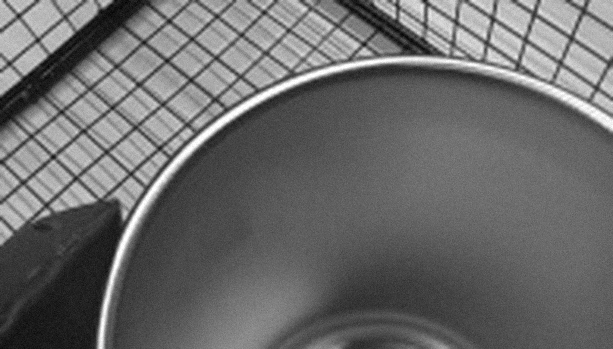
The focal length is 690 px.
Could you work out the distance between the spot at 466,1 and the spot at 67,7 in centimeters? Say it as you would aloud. fifteen centimetres
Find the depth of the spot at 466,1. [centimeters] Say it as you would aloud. twenty-four centimetres
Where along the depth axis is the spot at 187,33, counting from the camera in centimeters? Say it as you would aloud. twenty-six centimetres
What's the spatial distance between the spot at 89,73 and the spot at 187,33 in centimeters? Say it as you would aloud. four centimetres
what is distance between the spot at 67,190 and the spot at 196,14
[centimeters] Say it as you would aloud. eight centimetres
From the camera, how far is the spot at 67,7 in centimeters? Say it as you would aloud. twenty-eight centimetres
